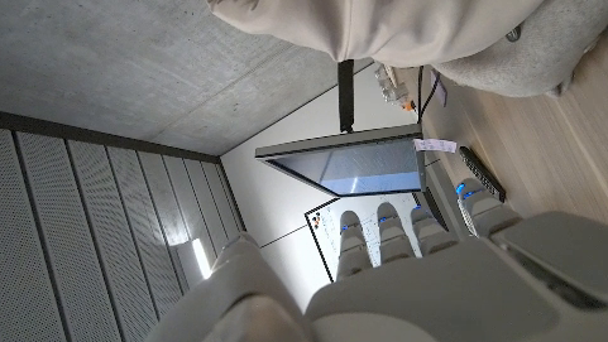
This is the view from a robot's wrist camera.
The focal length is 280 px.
1. Camera-to-point (322, 235) range?
~2.09 meters.
2. Camera-to-point (52, 327) range?
~1.13 meters.
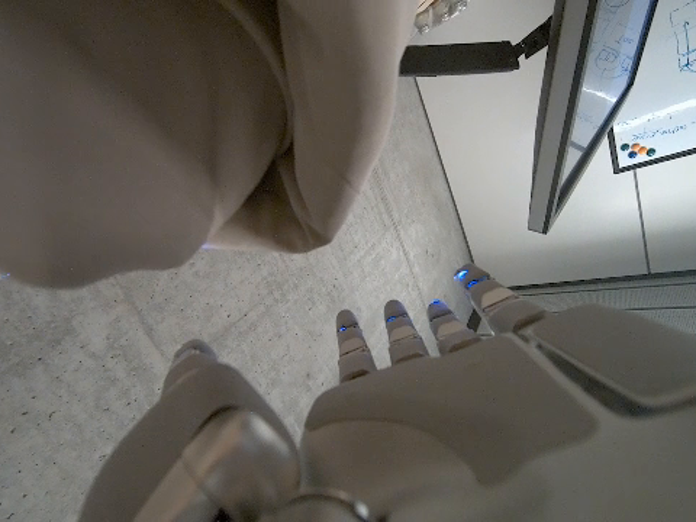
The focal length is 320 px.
3. Camera-to-point (399, 190) range?
~1.75 meters.
4. Camera-to-point (139, 264) range?
~0.08 meters.
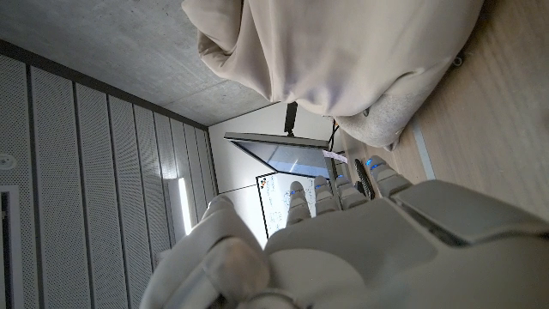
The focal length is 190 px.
5. Camera-to-point (264, 128) range?
~2.44 meters.
6. Camera-to-point (148, 156) range?
~1.68 meters.
